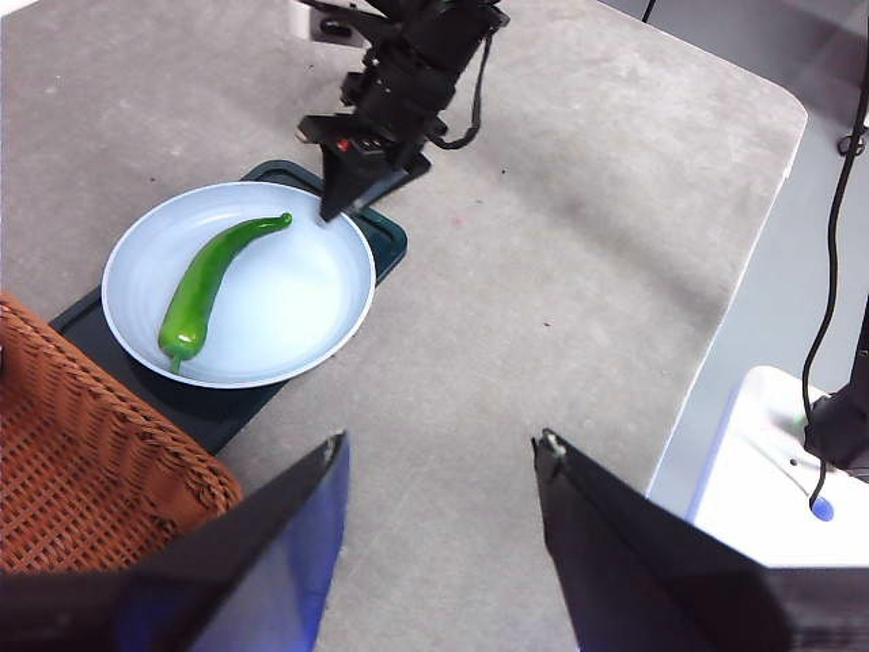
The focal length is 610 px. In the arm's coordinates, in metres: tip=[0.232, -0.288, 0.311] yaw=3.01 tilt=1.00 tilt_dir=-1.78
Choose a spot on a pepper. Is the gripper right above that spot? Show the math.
Pepper: pixel (212, 284)
Spot straight below the gripper: below the picture
Offset right in the picture ≈ -0.149 m
Offset up in the picture ≈ 0.250 m
Picture right, in the arm's axes = (cos(yaw), sin(yaw)) = (cos(3.01), sin(3.01)) = (-0.991, 0.131)
Picture up, in the arm's axes = (-sin(yaw), cos(yaw)) = (-0.131, -0.991)
Move = offset right × picture right + offset up × picture up = -0.149 × (-0.991, 0.131) + 0.250 × (-0.131, -0.991) = (0.115, -0.267) m
Goal = tip + move = (0.232, -0.288) + (0.115, -0.267) = (0.347, -0.555) m
Length of the move = √(0.115² + (-0.267)²) = 0.291 m
Lined up (within 0.02 m)? 0.291 ≥ 0.02, so no
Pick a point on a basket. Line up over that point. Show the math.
Basket: pixel (95, 470)
Spot straight below the gripper: below the picture
Offset right in the picture ≈ -0.195 m
Offset up in the picture ≈ 0.107 m
Picture right, in the arm's axes = (cos(yaw), sin(yaw)) = (cos(3.01), sin(3.01)) = (-0.991, 0.131)
Picture up, in the arm's axes = (-sin(yaw), cos(yaw)) = (-0.131, -0.991)
Move = offset right × picture right + offset up × picture up = -0.195 × (-0.991, 0.131) + 0.107 × (-0.131, -0.991) = (0.179, -0.132) m
Goal = tip + move = (0.232, -0.288) + (0.179, -0.132) = (0.411, -0.420) m
Length of the move = √(0.179² + (-0.132)²) = 0.222 m
Lined up before moving (within 0.02 m)? 0.222 ≥ 0.02, so no
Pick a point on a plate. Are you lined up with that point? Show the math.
Plate: pixel (326, 348)
Spot straight below the gripper: below the picture
Offset right in the picture ≈ -0.060 m
Offset up in the picture ≈ 0.206 m
Picture right, in the arm's axes = (cos(yaw), sin(yaw)) = (cos(3.01), sin(3.01)) = (-0.991, 0.131)
Picture up, in the arm's axes = (-sin(yaw), cos(yaw)) = (-0.131, -0.991)
Move = offset right × picture right + offset up × picture up = -0.060 × (-0.991, 0.131) + 0.206 × (-0.131, -0.991) = (0.032, -0.212) m
Goal = tip + move = (0.232, -0.288) + (0.032, -0.212) = (0.264, -0.500) m
Length of the move = √(0.032² + (-0.212)²) = 0.214 m
Lined up (within 0.02 m)? 0.214 ≥ 0.02, so no
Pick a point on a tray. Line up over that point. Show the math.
Tray: pixel (387, 231)
Spot straight below the gripper: below the picture
Offset right in the picture ≈ -0.020 m
Offset up in the picture ≈ 0.338 m
Picture right, in the arm's axes = (cos(yaw), sin(yaw)) = (cos(3.01), sin(3.01)) = (-0.991, 0.131)
Picture up, in the arm's axes = (-sin(yaw), cos(yaw)) = (-0.131, -0.991)
Move = offset right × picture right + offset up × picture up = -0.020 × (-0.991, 0.131) + 0.338 × (-0.131, -0.991) = (-0.024, -0.338) m
Goal = tip + move = (0.232, -0.288) + (-0.024, -0.338) = (0.208, -0.626) m
Length of the move = √((-0.024)² + (-0.338)²) = 0.339 m
Lined up before moving (within 0.02 m)? 0.339 ≥ 0.02, so no
